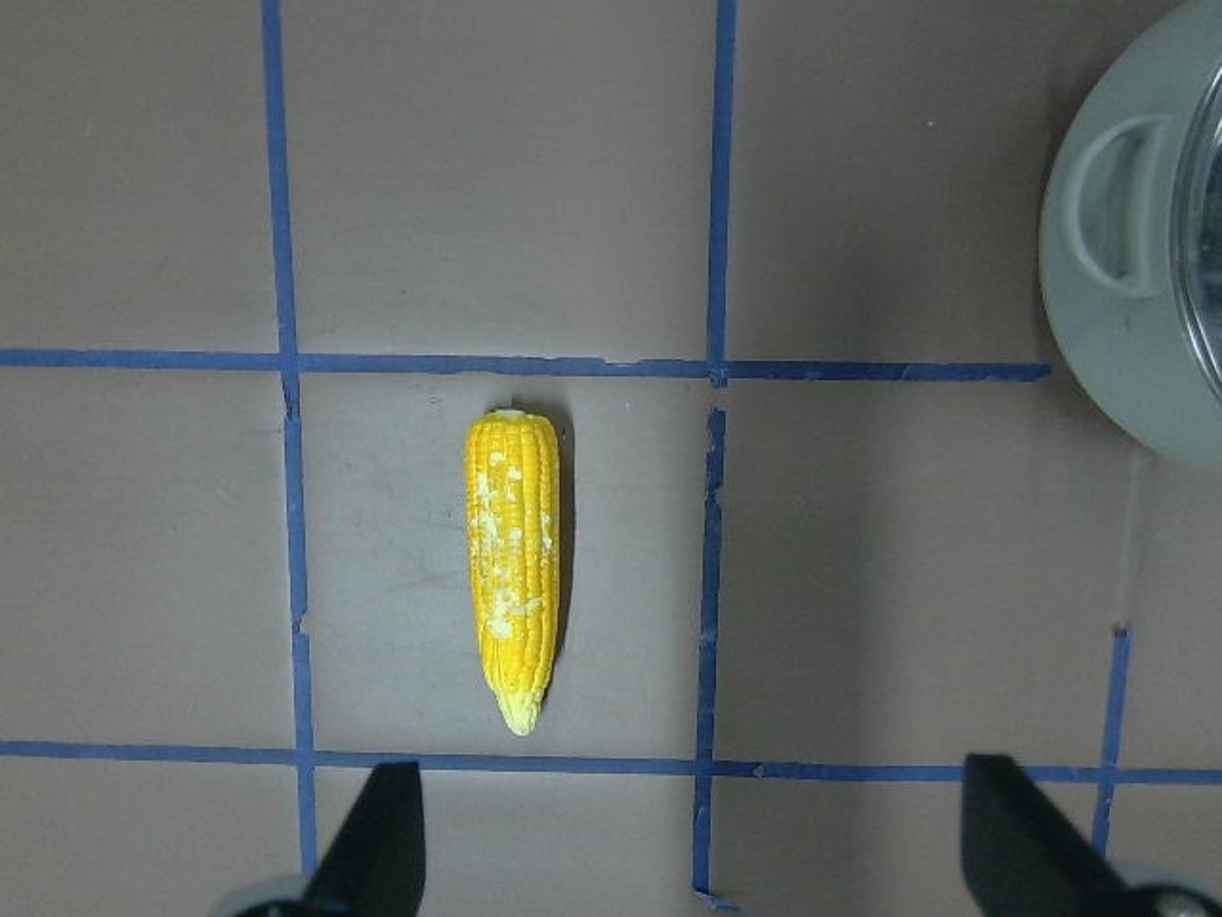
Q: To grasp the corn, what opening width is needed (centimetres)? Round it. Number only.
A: 5
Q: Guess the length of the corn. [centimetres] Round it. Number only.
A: 19
